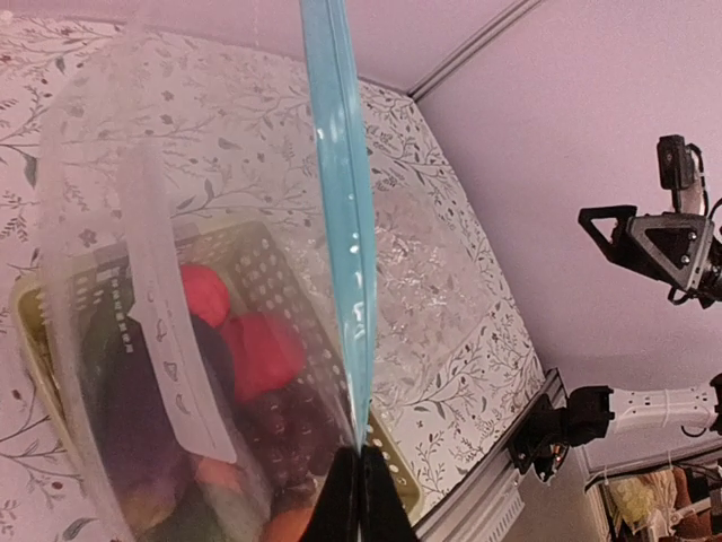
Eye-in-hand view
[request] Is the surface at column 45, row 388 nearer the camera than the surface at column 230, row 160, or is it the reverse?
Options: the surface at column 45, row 388 | the surface at column 230, row 160
[reply] the surface at column 45, row 388
[request] Please compute the straight-line distance between the surface at column 234, row 19 and the surface at column 230, row 160.
Options: 27.6 cm | 54.7 cm
[reply] 27.6 cm
[request] How far away does the surface at column 234, row 19 sit from the point where this was shot?
Options: 26.5 cm | 14.2 cm | 49.5 cm | 92.4 cm
[reply] 49.5 cm
